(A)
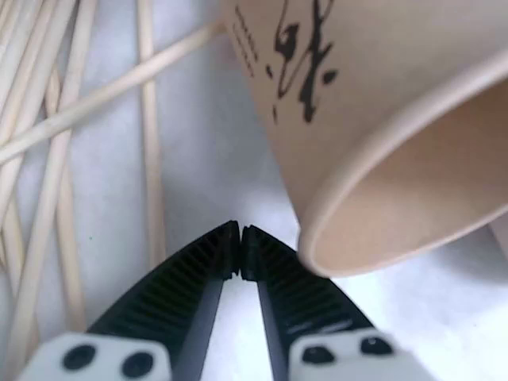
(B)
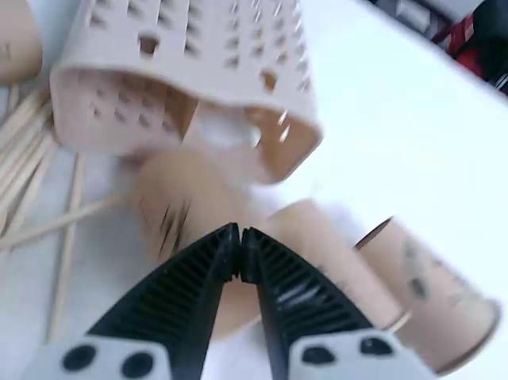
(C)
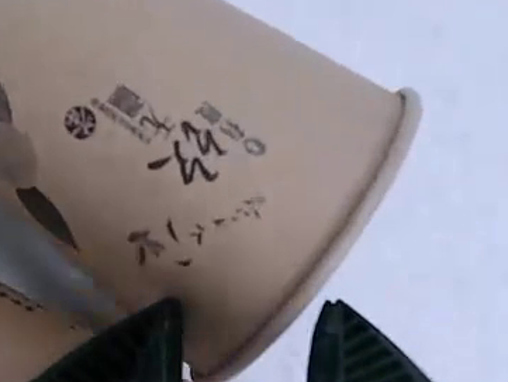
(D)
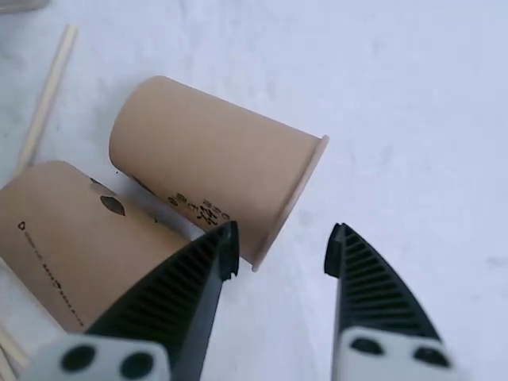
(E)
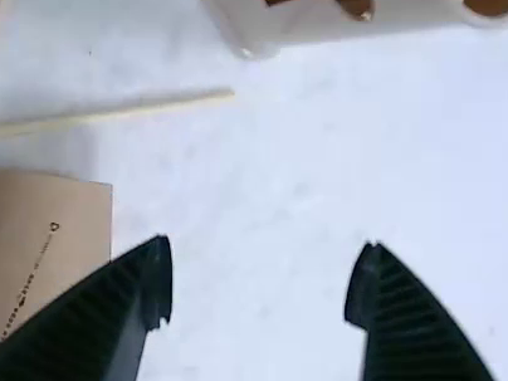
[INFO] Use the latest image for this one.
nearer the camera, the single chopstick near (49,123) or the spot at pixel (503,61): the single chopstick near (49,123)
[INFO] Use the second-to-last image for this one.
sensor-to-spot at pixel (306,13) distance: 0.206 m
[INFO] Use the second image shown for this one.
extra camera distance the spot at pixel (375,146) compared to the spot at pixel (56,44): 0.083 m
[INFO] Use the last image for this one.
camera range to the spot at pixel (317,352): 0.340 m
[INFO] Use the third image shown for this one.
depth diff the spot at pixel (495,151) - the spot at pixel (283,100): 0.054 m
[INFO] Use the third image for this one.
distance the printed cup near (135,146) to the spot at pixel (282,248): 0.032 m
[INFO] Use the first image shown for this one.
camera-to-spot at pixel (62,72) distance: 0.137 m
